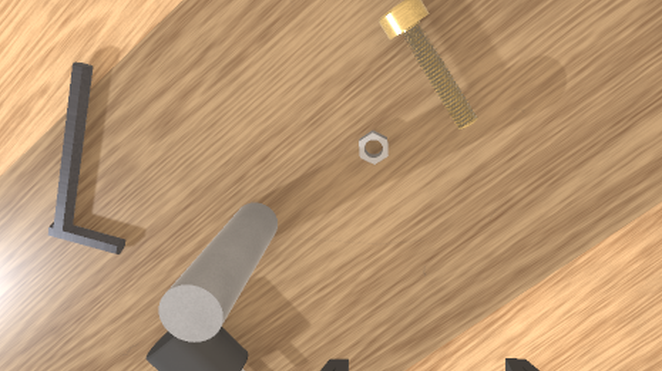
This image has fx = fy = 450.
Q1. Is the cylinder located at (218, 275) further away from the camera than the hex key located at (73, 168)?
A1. No.

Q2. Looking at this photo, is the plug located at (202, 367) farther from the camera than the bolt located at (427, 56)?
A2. Yes.

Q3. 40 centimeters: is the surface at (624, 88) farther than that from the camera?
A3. No.

